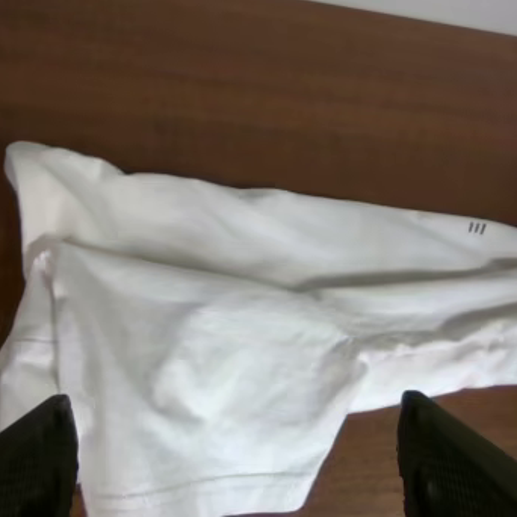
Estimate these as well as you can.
Distance from the claw tips to the white fabric at (241, 313) is estimated at 20 cm.
